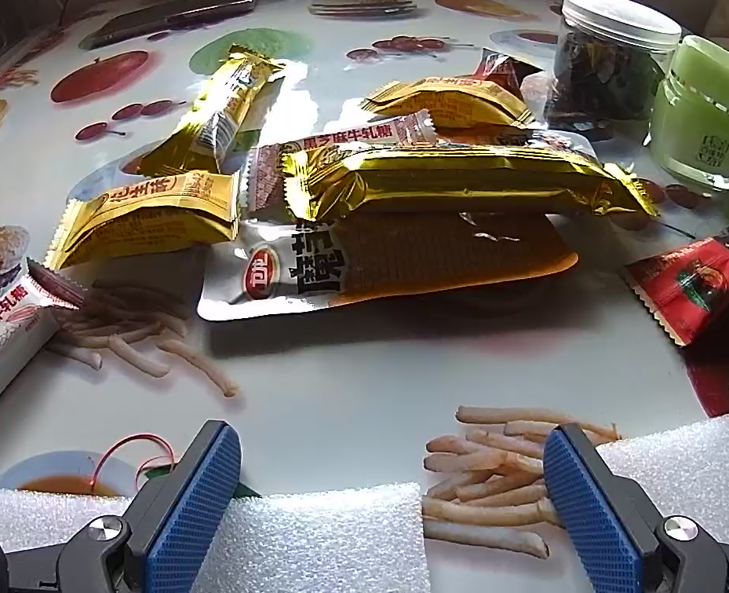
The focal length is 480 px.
straight-line distance the spot at column 460, row 417 to the spot at column 212, row 459 (centimetres): 6.6
3D dist the spot at column 69, row 447 to the spot at column 325, row 301 (centimetres): 9.2
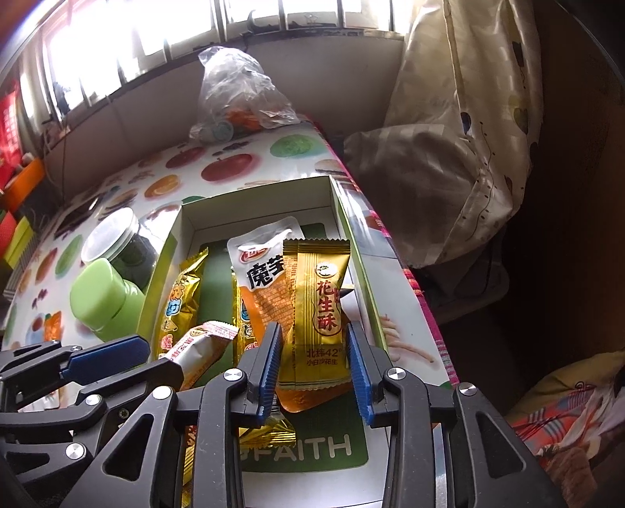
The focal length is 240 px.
straight-line distance the spot at column 320, row 225 to the spot at column 512, row 210 (centimetres): 40.6
3D dist the spot at column 140, row 179 to the spot at column 282, row 351 (centimetres): 46.8
